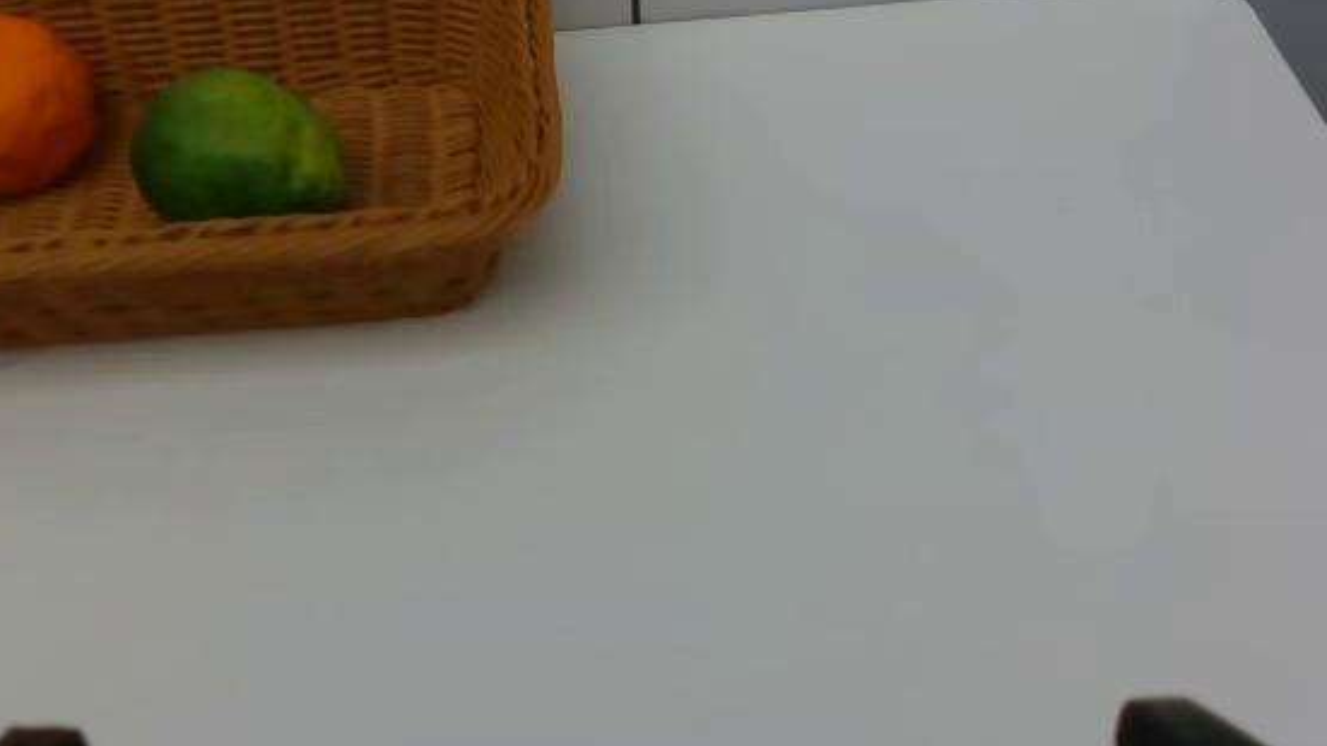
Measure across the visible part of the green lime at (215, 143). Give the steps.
True size ≈ 7.7 cm
Opposite edges: (133, 148), (337, 137)
Apparent size = √((337 - 133)² + (148 - 137)²) = 204 px
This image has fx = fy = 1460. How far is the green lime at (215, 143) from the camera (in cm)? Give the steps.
Distance = focal length · true size / apparent size = 1460 · 7.7 / 204 = 55.1 cm
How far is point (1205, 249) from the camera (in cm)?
57.5
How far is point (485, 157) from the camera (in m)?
0.623
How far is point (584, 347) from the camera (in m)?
0.553
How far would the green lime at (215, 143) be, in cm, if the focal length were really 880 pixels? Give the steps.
Distance = focal length · true size / apparent size = 880 · 7.7 / 204 = 33.2 cm
